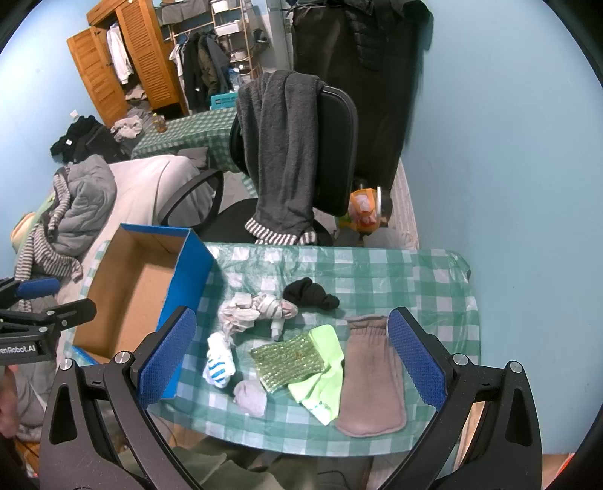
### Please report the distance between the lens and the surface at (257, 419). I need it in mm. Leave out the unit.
304

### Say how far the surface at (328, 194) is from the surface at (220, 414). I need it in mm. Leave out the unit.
589

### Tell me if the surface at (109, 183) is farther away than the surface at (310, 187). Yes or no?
yes

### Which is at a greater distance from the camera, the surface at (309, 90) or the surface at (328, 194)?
surface at (328, 194)

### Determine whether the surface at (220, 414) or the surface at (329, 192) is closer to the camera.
surface at (220, 414)

